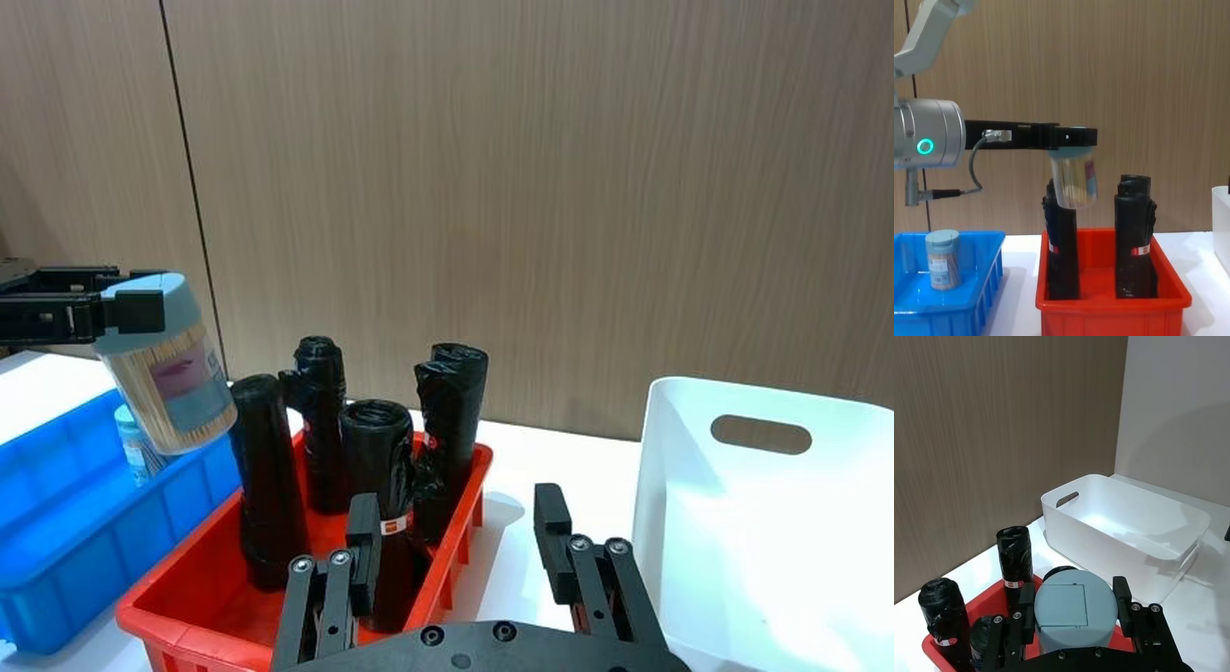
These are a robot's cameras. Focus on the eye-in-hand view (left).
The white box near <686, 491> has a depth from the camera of 20 inches.
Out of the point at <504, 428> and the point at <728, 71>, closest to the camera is the point at <728, 71>.
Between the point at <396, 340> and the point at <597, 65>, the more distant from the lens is the point at <396, 340>.
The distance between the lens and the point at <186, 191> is 26 inches.
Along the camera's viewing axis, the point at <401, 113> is 22 inches out.
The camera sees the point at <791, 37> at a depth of 17 inches.
